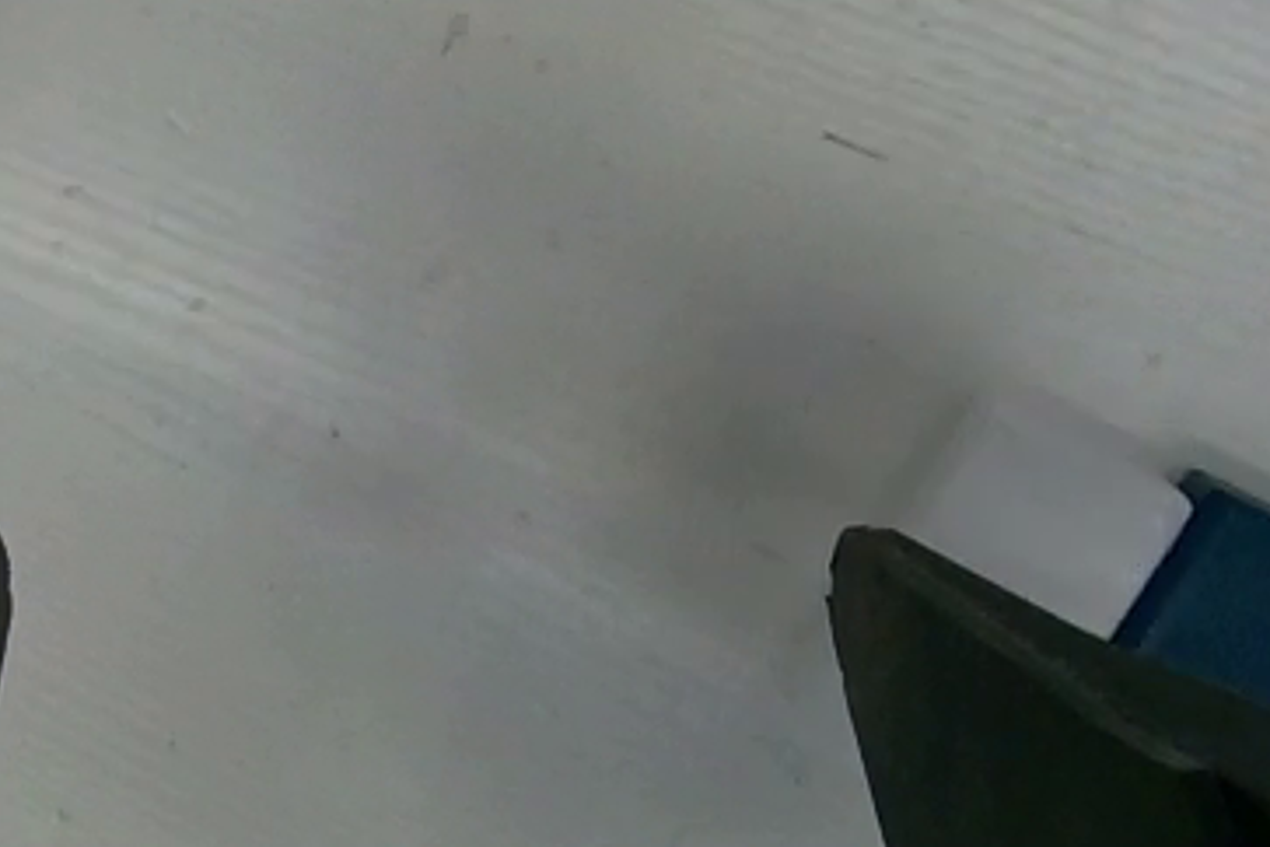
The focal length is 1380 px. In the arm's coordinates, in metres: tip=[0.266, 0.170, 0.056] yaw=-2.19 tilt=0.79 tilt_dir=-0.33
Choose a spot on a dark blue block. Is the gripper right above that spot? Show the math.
Dark blue block: pixel (1257, 603)
Where the gripper would land: (557, 422)
Offset right in the picture ≈ 0.097 m
Offset up in the picture ≈ -0.018 m
Picture right, in the arm's axes = (cos(yaw), sin(yaw)) = (cos(-2.19), sin(-2.19)) = (-0.580, -0.814)
Picture up, in the arm's axes = (-sin(yaw), cos(yaw)) = (0.814, -0.580)
Move = offset right * picture right + offset up * picture up = 0.097 * (-0.580, -0.814) + (-0.018) * (0.814, -0.580) = (-0.071, -0.069) m
Goal = tip + move = (0.266, 0.170) + (-0.071, -0.069) = (0.195, 0.101) m
Length of the move = sqrt((-0.071)^2 + (-0.069)^2) = 0.099 m
Lined up (within 0.02 m)? 0.099 >= 0.02, so no
